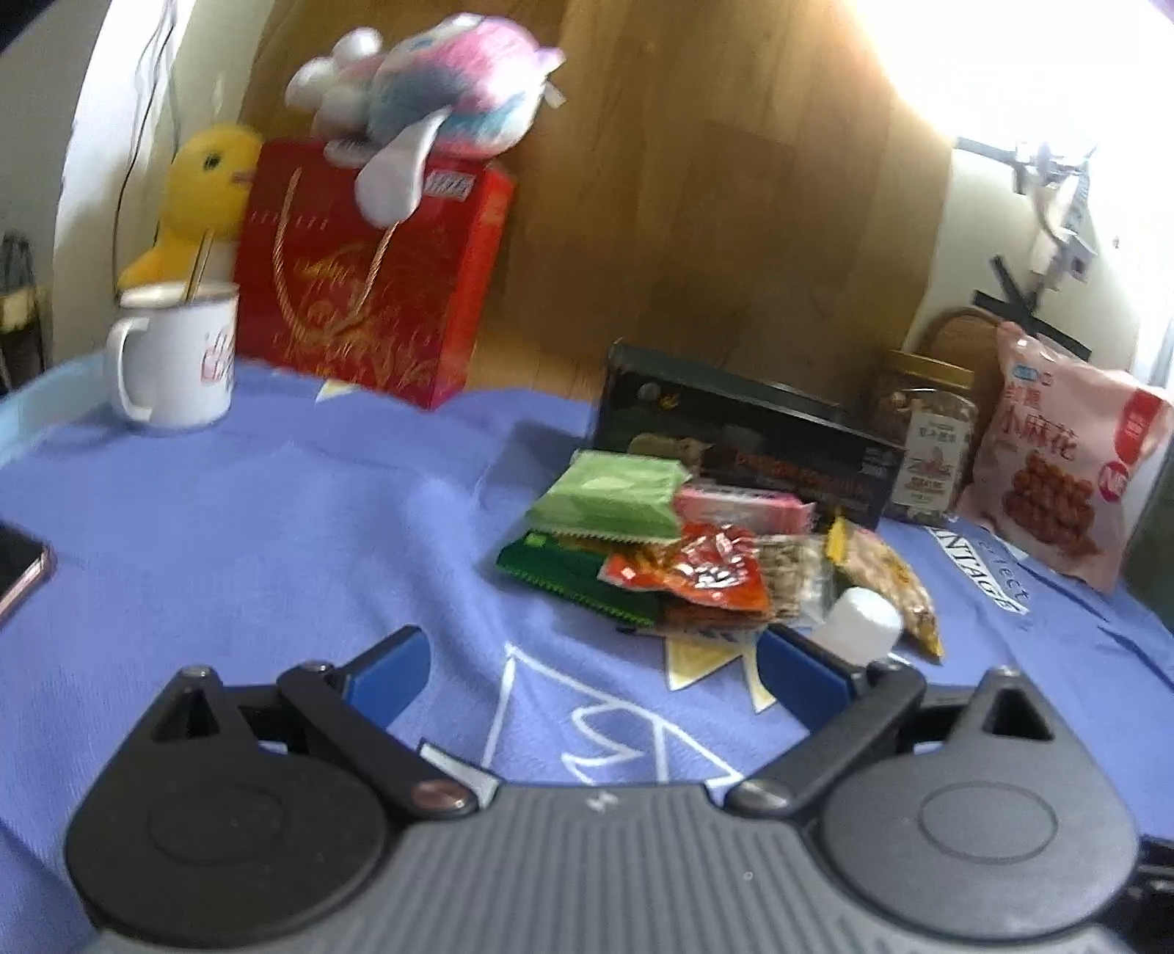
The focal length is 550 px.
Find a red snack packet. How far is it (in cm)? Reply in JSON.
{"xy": [711, 568], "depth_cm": 23.8}
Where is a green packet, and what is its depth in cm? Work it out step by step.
Position in the image: (552, 564)
Endpoints: (506, 545), (659, 605)
Size in the image = √((659 - 506)² + (605 - 545)²) = 164 px
True size ≈ 7.1 cm
Distance = focal length × true size / size in the image = 550 × 7.1 / 164 = 23.8 cm
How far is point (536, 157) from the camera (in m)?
0.427
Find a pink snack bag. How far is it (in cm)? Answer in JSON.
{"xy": [1049, 475], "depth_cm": 41.7}
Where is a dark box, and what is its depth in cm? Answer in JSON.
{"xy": [739, 432], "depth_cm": 31.3}
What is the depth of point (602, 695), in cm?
18.6
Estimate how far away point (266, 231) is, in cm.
33.9
